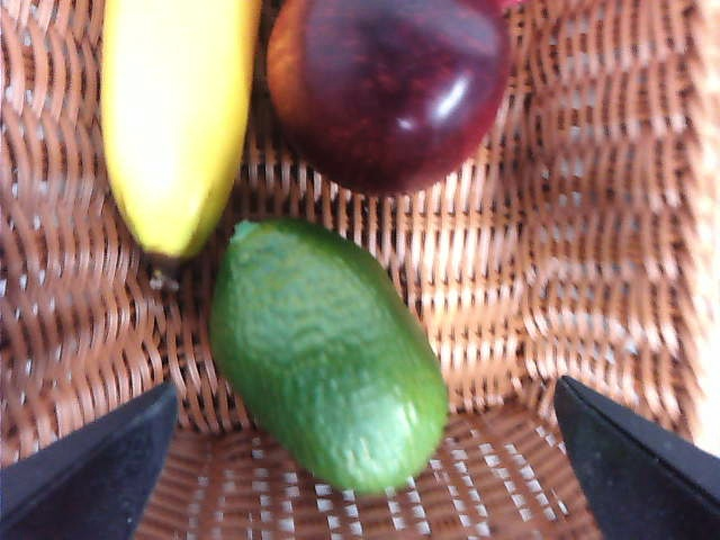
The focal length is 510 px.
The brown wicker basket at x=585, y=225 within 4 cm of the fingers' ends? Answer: no
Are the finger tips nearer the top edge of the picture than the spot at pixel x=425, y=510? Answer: yes
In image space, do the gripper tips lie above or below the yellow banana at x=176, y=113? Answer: below
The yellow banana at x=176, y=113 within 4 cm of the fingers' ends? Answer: no
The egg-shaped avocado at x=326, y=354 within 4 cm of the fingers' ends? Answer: yes
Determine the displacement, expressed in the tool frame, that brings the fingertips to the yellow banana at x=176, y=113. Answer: left: 5.1 cm, up: 6.3 cm, forward: 3.5 cm
